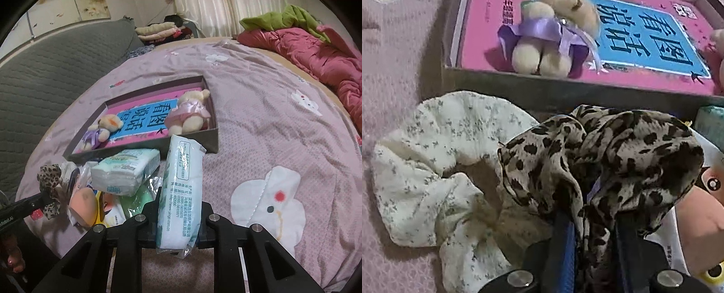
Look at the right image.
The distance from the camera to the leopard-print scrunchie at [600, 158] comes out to 111 millimetres.
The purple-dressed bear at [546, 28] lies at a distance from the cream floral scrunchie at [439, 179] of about 121 millimetres.
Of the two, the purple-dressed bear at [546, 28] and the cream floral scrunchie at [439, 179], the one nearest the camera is the cream floral scrunchie.
